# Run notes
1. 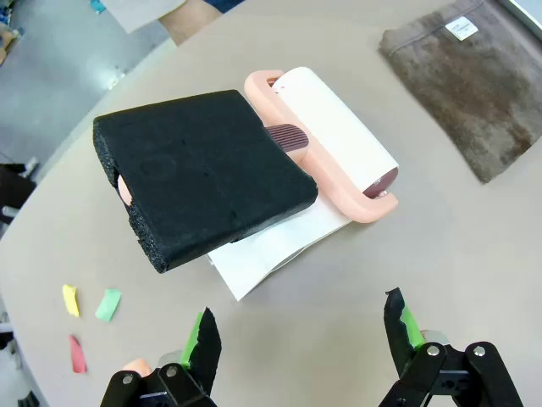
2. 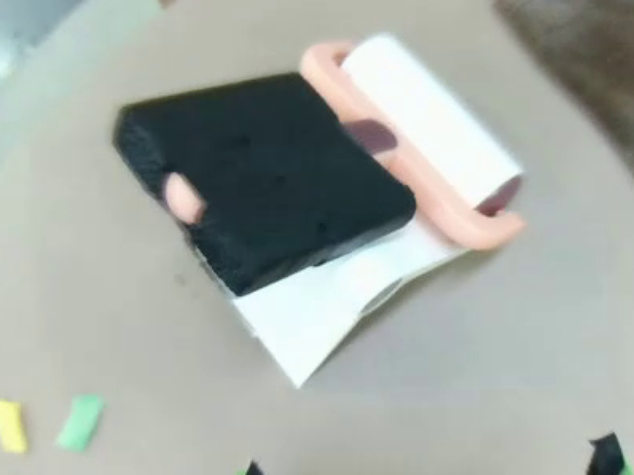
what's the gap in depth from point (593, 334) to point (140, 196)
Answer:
6.6 centimeters behind.
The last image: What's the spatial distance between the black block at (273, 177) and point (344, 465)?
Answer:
roughly 17.0 centimeters
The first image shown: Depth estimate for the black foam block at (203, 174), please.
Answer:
The camera is 13.2 centimeters from the black foam block at (203, 174).
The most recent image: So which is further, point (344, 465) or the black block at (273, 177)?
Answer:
Point (344, 465) is the farther one.
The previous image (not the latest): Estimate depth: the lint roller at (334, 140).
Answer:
Looks like 19.2 centimeters.
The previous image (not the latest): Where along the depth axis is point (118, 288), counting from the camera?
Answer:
Looks like 26.6 centimeters.
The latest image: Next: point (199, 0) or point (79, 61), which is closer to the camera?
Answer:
Point (199, 0) is closest.
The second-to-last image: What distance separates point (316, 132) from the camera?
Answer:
Point (316, 132) sits about 19.5 centimeters away.
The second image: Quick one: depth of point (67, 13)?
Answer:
It's roughly 148.2 centimeters from the lens.
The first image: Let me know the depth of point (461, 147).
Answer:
Approximately 22.6 centimeters.
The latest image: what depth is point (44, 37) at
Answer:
The depth is 147.9 centimeters.
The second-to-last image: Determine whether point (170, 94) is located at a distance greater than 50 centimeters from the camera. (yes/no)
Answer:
no
